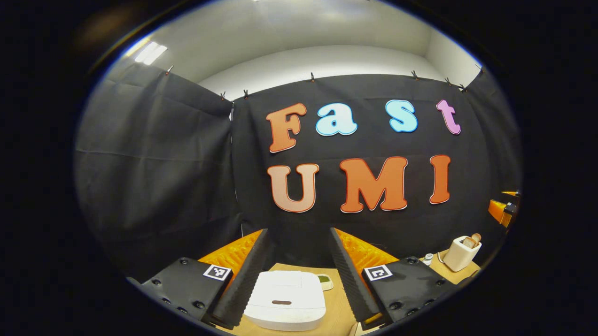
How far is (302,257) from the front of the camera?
817 millimetres

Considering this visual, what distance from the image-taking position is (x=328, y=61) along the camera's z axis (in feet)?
3.359

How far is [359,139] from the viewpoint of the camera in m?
0.756

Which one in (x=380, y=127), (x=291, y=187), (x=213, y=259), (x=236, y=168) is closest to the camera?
(x=213, y=259)

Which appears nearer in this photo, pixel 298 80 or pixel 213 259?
pixel 213 259

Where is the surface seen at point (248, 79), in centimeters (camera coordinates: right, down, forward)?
(-58.9, -117.7, 138.6)

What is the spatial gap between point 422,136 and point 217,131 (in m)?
1.318

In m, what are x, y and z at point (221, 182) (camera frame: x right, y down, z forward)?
(-0.514, 0.110, 0.891)

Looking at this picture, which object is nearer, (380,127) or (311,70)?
(380,127)

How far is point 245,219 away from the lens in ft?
3.367

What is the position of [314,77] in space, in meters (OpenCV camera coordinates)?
(0.128, -0.825, 0.998)

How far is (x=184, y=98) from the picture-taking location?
65.6 cm

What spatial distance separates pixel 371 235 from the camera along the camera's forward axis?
0.654 m

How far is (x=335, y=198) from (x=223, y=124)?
1011 mm

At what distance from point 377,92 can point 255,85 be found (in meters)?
1.157

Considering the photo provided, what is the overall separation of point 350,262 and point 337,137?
2.621 feet

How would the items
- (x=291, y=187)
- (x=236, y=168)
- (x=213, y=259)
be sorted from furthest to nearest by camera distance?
(x=236, y=168), (x=291, y=187), (x=213, y=259)

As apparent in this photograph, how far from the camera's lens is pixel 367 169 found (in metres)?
0.717

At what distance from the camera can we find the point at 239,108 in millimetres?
1142

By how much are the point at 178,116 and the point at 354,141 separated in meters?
1.034

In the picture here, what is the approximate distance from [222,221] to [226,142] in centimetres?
64.4

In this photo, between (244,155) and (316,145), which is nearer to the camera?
(316,145)

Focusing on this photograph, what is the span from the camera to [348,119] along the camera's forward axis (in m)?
0.796
